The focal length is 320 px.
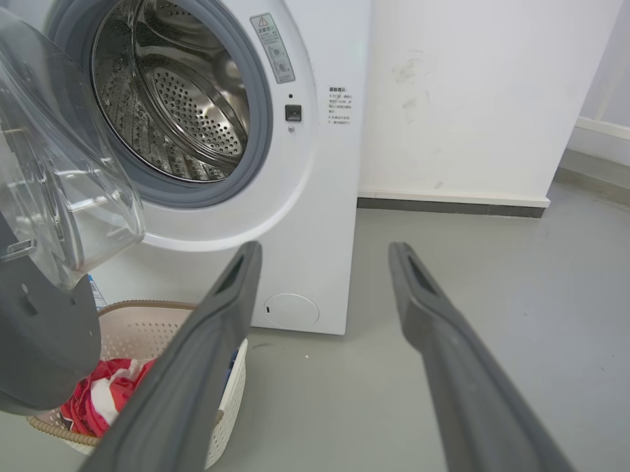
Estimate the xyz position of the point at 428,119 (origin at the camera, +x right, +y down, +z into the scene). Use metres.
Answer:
(0.337, -0.349, 0.964)

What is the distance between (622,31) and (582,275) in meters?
0.952

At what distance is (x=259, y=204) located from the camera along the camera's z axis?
0.539 metres

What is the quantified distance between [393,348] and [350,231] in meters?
0.321

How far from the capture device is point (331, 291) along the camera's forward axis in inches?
24.22

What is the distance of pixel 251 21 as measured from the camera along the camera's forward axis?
0.391 metres

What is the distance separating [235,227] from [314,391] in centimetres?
34.4

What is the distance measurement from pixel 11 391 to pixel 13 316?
0.161ft

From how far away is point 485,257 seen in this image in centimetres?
94.5

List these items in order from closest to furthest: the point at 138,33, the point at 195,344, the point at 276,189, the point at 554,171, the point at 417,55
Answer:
the point at 195,344 → the point at 276,189 → the point at 138,33 → the point at 417,55 → the point at 554,171

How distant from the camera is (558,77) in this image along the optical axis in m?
0.863

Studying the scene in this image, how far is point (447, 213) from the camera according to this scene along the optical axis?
1.140 metres

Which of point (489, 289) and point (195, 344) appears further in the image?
point (489, 289)

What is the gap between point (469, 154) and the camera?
1012 millimetres

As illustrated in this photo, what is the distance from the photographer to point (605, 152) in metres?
1.351

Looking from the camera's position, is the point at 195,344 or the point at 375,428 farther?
the point at 375,428

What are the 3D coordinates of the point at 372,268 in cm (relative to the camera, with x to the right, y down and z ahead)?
(15.8, 9.0, 90.5)

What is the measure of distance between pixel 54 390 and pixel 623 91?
1.803m

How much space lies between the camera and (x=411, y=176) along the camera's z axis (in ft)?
3.518

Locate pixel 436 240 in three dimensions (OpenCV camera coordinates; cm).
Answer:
(37.6, 1.5, 101.1)

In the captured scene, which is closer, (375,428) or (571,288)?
(375,428)

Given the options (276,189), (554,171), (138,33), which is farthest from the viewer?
(554,171)

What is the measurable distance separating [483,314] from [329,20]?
2.326ft
